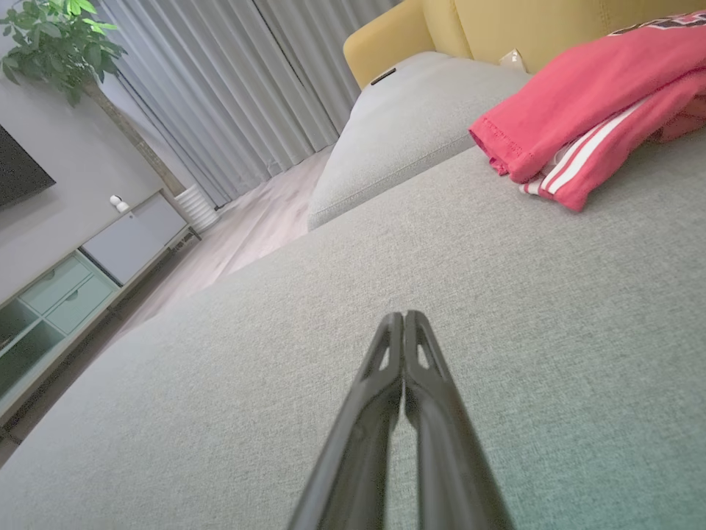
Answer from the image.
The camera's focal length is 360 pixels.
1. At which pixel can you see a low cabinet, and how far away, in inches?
[40, 310], 77.5 inches
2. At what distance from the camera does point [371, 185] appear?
27.3 inches
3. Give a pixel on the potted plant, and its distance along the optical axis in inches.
[56, 37], 110.3 inches
